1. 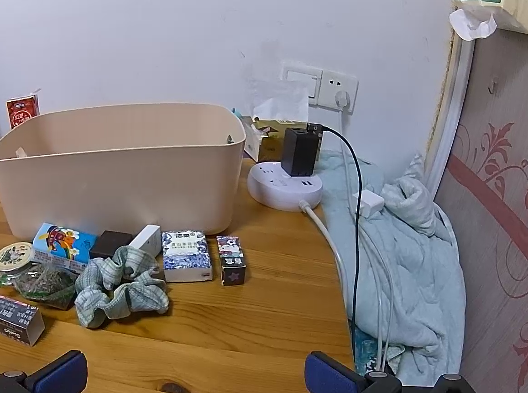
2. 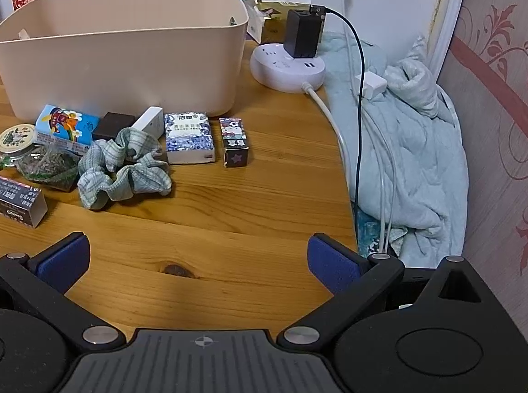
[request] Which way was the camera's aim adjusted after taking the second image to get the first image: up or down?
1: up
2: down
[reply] 1
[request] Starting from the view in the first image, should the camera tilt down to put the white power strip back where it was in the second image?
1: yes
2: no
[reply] 1
